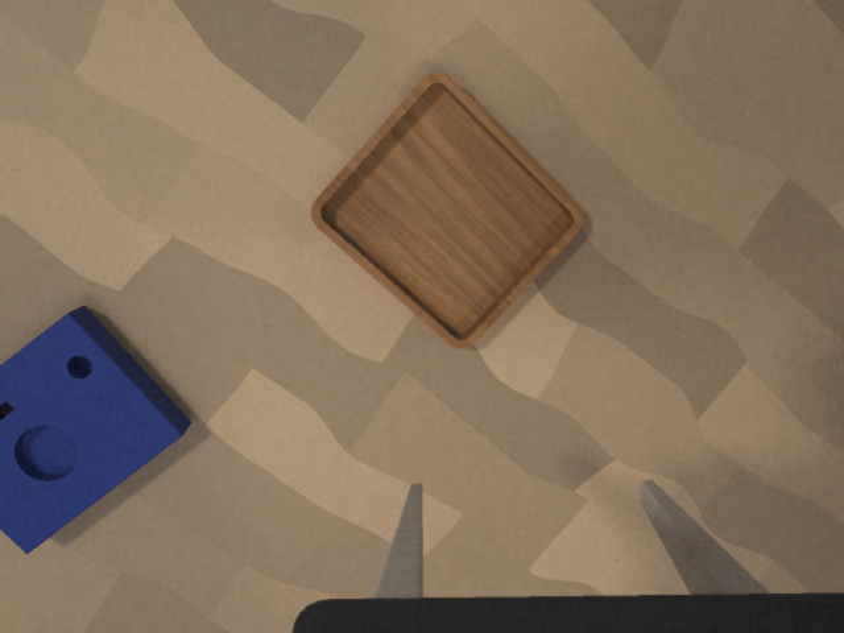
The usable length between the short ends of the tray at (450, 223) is 0.073 m.
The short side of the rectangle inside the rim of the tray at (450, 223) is 0.064 m.
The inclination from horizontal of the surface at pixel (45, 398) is 0 deg.
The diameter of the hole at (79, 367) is 0.008 m.
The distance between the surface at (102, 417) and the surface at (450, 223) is 0.146 m.
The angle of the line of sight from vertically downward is 13 deg.
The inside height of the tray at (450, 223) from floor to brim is 0.008 m.
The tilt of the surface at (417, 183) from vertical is 90 deg.
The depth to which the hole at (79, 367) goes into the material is 0.008 m.
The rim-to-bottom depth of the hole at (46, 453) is 0.006 m.
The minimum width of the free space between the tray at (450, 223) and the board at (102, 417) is 0.086 m.
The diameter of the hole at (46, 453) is 0.021 m.
